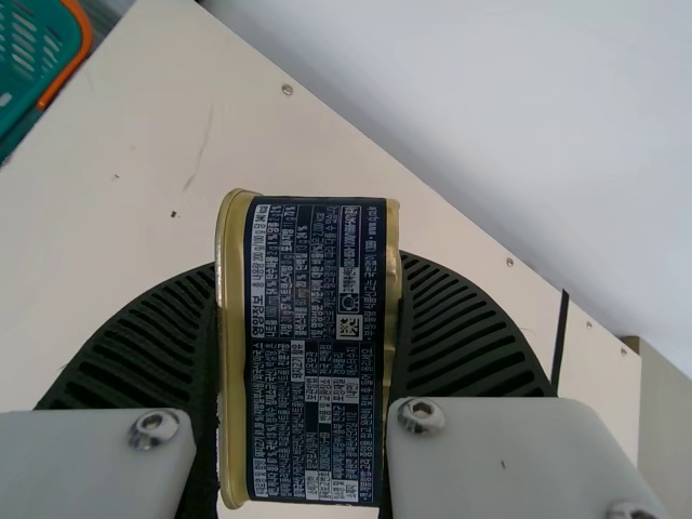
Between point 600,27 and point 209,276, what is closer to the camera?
point 209,276

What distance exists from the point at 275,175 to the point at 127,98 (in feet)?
0.523

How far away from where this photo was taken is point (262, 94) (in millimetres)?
477

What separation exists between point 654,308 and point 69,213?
3.111 feet

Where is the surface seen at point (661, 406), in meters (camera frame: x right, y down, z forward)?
(0.669, 0.325, 0.887)

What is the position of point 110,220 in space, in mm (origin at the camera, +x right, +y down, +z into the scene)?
(-208, -29, 370)

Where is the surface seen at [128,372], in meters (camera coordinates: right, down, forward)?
(-0.043, 0.024, 0.083)

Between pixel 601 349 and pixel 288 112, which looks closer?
pixel 288 112

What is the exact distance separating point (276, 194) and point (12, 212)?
23.4cm

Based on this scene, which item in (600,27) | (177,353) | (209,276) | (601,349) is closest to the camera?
(177,353)

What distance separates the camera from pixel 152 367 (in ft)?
0.280

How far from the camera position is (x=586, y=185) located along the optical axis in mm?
573

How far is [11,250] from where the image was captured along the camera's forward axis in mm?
326

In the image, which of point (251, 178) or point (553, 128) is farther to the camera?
point (553, 128)

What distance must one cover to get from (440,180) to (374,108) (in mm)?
162

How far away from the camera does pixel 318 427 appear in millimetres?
110

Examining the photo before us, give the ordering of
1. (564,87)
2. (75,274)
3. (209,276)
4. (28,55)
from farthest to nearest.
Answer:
(28,55) > (564,87) > (75,274) > (209,276)

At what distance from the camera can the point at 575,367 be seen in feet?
2.377

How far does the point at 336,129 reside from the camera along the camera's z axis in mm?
531

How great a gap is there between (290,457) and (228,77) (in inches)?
17.24

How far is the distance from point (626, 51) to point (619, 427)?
2.246ft

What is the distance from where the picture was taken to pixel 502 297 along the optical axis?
65.7 cm

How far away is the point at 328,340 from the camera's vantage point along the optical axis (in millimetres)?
108
